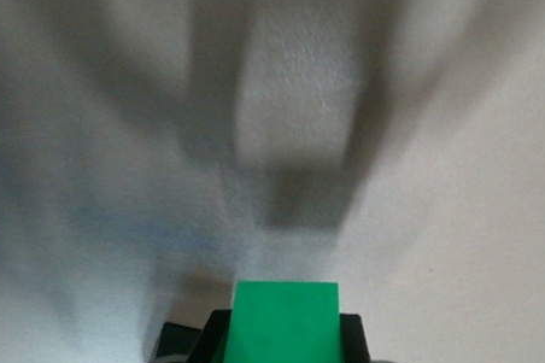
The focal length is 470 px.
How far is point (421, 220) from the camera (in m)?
0.179
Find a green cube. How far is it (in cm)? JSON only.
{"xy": [283, 359], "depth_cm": 12.4}
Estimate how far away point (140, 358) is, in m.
0.269
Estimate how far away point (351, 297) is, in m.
0.218
